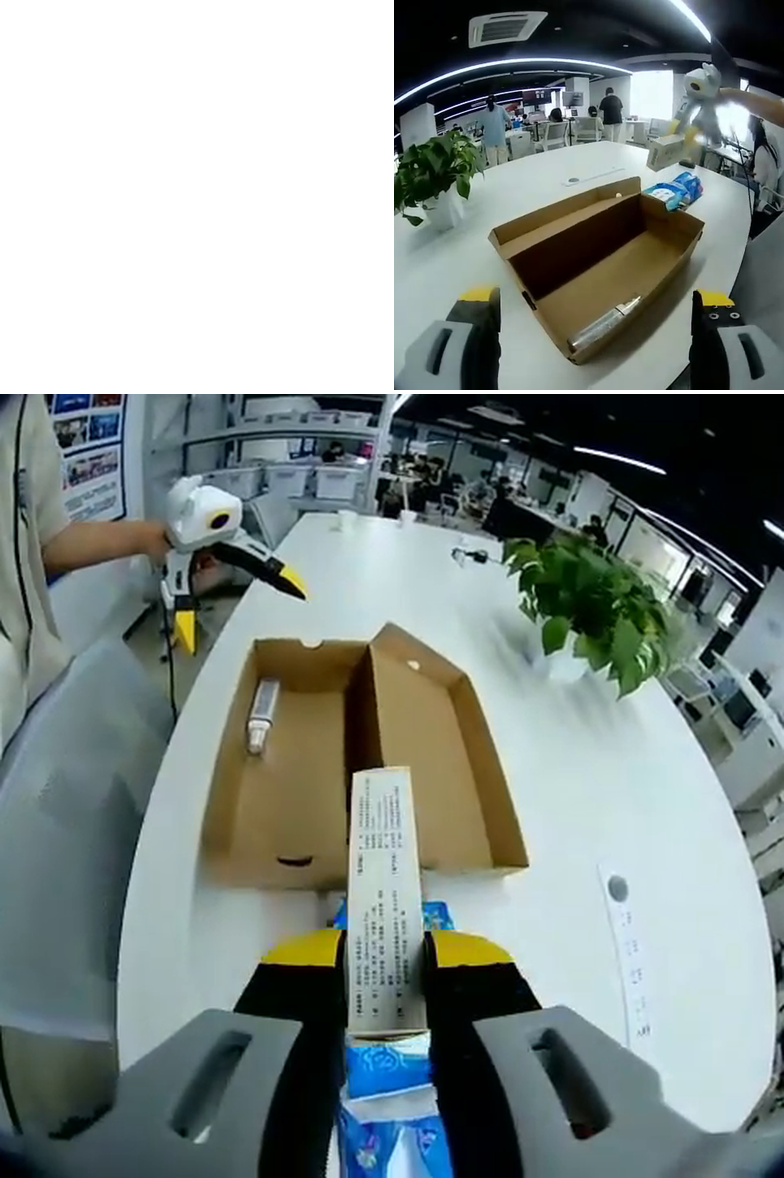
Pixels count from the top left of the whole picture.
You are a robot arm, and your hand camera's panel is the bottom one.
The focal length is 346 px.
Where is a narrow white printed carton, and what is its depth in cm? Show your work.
Position in the image: (386, 885)
Edges: (347, 903), (422, 902)
Size in pixels = √((422 − 347)² + (903 − 902)²) = 75 px
Actual size ≈ 2.7 cm
Depth = focal length × actual size ÷ size in pixels = 346 × 2.7 ÷ 75 = 12.5 cm
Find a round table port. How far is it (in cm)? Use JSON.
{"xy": [616, 886], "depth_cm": 37.5}
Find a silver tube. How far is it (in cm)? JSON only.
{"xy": [260, 713], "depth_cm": 39.8}
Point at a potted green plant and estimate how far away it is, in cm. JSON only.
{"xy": [598, 607], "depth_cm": 43.6}
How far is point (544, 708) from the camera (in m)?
0.561
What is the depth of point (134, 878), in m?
0.284
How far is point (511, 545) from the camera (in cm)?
51.3
